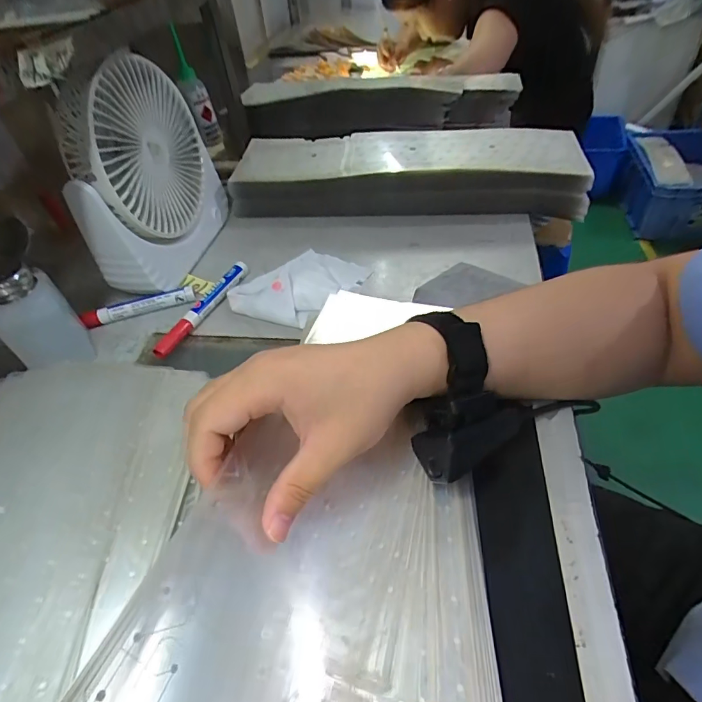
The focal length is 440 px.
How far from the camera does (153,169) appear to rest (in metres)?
0.439

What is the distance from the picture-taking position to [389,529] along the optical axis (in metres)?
0.253

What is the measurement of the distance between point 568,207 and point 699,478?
3.538 ft

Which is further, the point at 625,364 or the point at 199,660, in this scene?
the point at 625,364

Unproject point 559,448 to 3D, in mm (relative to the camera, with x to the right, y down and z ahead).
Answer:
(148, 69, 309)

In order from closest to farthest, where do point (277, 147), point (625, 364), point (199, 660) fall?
point (199, 660)
point (625, 364)
point (277, 147)

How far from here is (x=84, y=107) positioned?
0.363m

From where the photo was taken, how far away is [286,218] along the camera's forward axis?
1.907 ft

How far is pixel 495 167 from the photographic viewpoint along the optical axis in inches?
19.82

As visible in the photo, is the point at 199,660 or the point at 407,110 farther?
the point at 407,110

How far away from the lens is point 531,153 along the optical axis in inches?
20.95

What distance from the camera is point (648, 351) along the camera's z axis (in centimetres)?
31.2

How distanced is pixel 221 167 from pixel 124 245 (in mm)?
387

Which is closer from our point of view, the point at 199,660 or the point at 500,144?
the point at 199,660

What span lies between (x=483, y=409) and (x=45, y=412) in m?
0.309

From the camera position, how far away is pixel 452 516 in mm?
262

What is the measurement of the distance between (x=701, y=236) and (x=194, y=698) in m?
2.638

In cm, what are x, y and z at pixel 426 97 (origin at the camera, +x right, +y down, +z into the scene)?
(10.9, -36.6, 63.0)

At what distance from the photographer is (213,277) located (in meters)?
0.505

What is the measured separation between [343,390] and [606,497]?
51.8 centimetres

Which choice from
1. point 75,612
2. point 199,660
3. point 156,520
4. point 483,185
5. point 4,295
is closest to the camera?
point 199,660

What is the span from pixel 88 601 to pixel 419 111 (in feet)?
2.209

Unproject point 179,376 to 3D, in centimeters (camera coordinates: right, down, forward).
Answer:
(-14.3, 2.2, 36.6)
